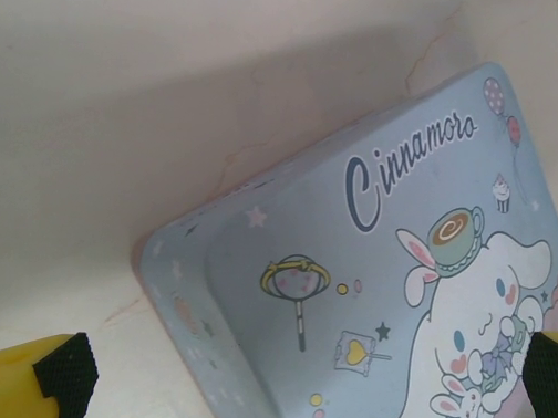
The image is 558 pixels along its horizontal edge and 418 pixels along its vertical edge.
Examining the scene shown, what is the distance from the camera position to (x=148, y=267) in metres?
0.16

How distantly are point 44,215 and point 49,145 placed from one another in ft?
0.08

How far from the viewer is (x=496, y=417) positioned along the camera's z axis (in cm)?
16.9

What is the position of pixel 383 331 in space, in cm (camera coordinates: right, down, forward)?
(3.4, 3.9, 13.9)

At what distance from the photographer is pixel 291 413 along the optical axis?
0.397ft

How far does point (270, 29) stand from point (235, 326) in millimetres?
159

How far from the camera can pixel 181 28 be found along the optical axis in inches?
7.43

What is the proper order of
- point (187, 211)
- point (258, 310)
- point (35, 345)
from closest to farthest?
point (35, 345)
point (258, 310)
point (187, 211)

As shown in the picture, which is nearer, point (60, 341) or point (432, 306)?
point (60, 341)

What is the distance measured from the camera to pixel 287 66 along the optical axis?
21.9 centimetres

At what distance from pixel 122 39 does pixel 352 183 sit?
11.2cm

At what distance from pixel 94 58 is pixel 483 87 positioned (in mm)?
159

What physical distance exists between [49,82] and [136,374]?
11.2 centimetres

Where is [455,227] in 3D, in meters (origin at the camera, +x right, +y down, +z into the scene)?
(0.066, 0.007, 0.161)

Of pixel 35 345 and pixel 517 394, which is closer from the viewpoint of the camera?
pixel 35 345

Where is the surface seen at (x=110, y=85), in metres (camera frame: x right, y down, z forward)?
(-0.066, -0.048, 0.170)

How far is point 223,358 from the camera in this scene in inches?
5.12

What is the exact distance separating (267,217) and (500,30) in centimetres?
33.2

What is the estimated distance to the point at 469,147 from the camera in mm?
170

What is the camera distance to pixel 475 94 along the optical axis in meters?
0.18

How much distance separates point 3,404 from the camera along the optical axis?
7.2cm

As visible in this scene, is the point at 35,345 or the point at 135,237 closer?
the point at 35,345

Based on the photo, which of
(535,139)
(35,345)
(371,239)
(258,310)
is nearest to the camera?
(35,345)
